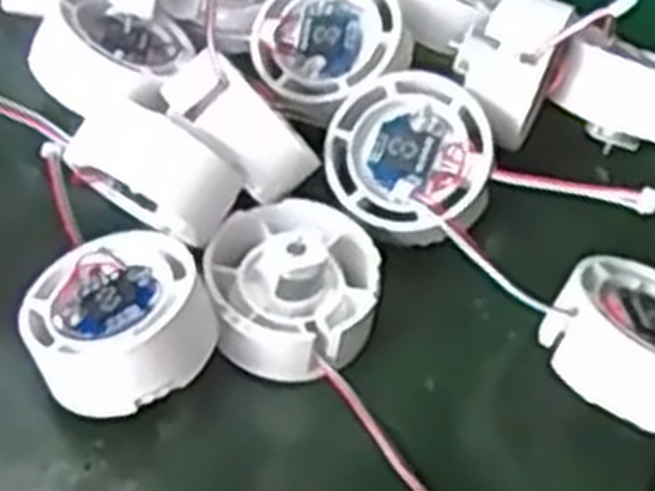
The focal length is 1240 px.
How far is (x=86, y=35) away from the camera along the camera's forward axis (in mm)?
413

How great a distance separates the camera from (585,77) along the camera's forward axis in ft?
1.434

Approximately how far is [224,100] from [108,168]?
0.141ft

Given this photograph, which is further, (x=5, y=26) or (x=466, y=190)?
(x=5, y=26)

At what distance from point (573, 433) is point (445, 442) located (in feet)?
0.133

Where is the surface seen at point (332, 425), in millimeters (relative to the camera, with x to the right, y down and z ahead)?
(1, 55, 386)

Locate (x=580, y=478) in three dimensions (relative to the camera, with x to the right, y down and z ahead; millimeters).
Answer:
(74, 69, 386)

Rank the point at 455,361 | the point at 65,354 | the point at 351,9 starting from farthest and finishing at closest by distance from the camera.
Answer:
the point at 351,9 > the point at 455,361 > the point at 65,354

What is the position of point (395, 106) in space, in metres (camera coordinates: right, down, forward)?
(0.023, -0.047, 0.421)

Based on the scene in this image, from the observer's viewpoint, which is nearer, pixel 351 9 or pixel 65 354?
pixel 65 354

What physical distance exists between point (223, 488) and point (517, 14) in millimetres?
189

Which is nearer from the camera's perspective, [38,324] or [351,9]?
[38,324]

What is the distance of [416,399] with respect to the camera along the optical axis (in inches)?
15.36

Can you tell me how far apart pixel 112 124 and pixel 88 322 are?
7.4cm

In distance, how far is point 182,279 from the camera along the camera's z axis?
0.362 metres

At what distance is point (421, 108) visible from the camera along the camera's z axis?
0.421m

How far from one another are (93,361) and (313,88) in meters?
0.138

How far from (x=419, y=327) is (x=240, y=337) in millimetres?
61

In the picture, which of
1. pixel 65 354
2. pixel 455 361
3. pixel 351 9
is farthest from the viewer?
pixel 351 9

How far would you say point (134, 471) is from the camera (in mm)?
368

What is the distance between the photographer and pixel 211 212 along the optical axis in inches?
15.45

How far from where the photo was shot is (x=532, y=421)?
39.5 centimetres

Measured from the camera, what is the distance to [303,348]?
380 mm
